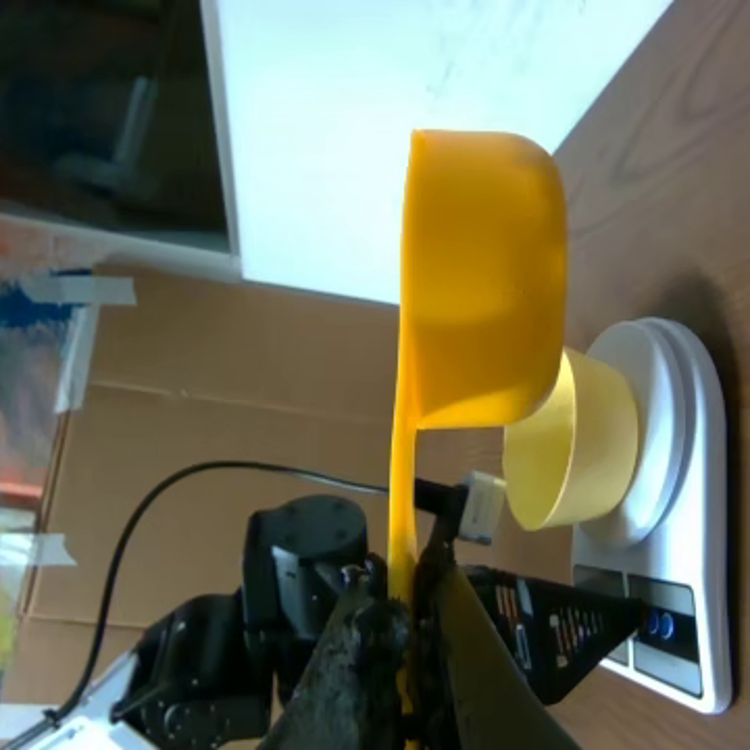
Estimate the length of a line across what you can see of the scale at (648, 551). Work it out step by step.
Physical size ≈ 21.2 cm
Opposite edges: (645, 319), (654, 690)
Size in the image = √((654 - 645)² + (690 - 319)²) = 371 px
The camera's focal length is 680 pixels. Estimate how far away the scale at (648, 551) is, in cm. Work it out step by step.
Distance = focal length · physical size / size in the image = 680 · 21.2 / 371 = 38.9 cm
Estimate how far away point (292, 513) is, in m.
0.389
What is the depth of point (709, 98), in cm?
44.0
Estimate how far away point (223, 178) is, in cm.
90.3
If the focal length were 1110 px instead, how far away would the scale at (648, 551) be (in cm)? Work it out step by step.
Distance = focal length · physical size / size in the image = 1110 · 21.2 / 371 = 63.4 cm
